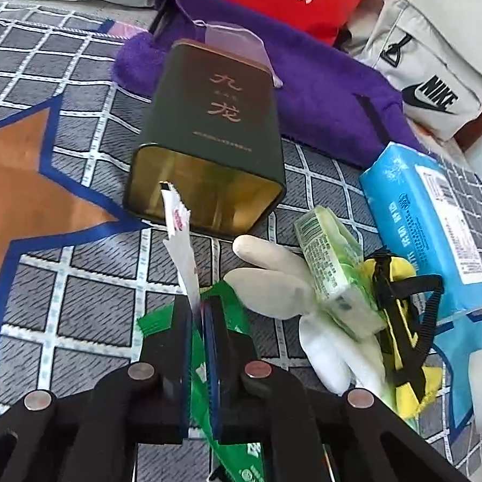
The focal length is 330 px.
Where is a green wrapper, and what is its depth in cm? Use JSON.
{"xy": [238, 459], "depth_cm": 12.9}
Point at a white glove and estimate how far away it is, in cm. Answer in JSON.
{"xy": [270, 278], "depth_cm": 16.8}
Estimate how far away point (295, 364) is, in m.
0.17
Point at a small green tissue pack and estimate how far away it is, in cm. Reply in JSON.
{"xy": [335, 272], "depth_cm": 15.3}
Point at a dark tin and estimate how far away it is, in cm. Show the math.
Position in the image: (212, 138)
Endpoints: (143, 122), (283, 164)
Size in the image = √((283 − 143)² + (164 − 122)²) = 146 px
Real size ≈ 7.6 cm
Depth = focal length × real size ÷ size in the image = 330 × 7.6 ÷ 146 = 17.2 cm
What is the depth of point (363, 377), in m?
0.15
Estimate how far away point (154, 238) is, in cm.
19.0
